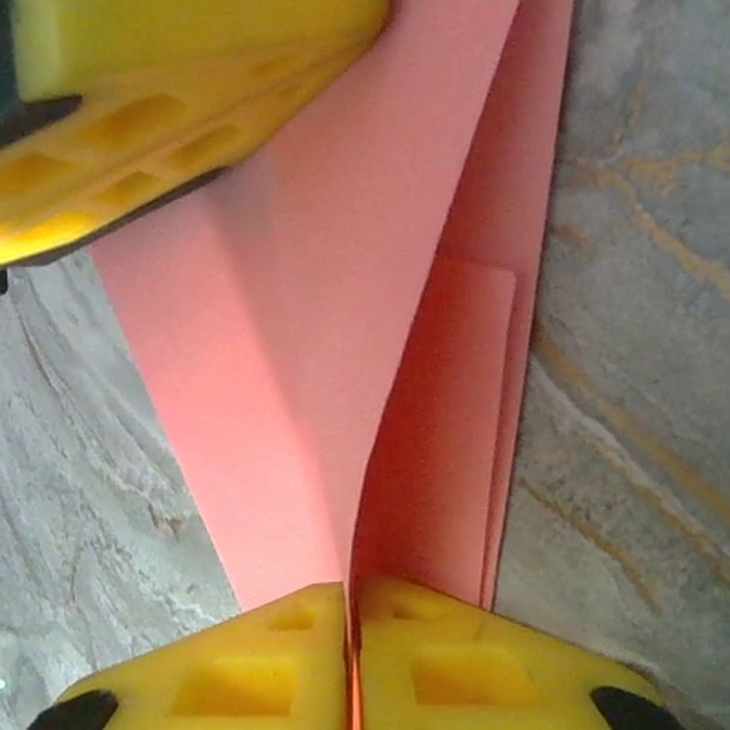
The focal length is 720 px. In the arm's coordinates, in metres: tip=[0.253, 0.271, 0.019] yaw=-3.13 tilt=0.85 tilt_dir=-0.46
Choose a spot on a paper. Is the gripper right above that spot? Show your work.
Paper: at (264, 295)
Spot straight below the gripper: (380, 601)
Offset right in the image ≈ -0.019 m
Offset up in the image ≈ 0.042 m
Image right, in the arm's axes = (cos(yaw), sin(yaw)) = (cos(-3.13), sin(-3.13)) = (-1.000, -0.012)
Image up, in the arm's axes = (-sin(yaw), cos(yaw)) = (0.012, -1.000)
Move = offset right × image right + offset up × image up = -0.019 × (-1.000, -0.012) + 0.042 × (0.012, -1.000) = (0.020, -0.042) m
Target = tip + move = (0.253, 0.271) + (0.020, -0.042) = (0.273, 0.229) m
Length of the move = √(0.020² + (-0.042)²) = 0.047 m
Lined up (within 0.02 m)? 0.047 ≥ 0.02, so no
